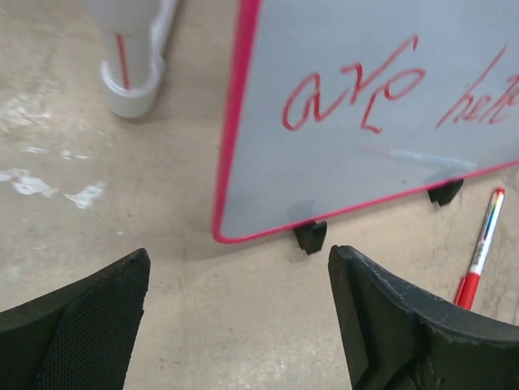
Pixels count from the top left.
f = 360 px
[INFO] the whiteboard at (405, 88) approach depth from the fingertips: 3 in.
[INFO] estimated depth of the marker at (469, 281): 14 in.
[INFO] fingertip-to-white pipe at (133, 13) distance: 4 in.
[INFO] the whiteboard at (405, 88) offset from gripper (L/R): Right 3 in.
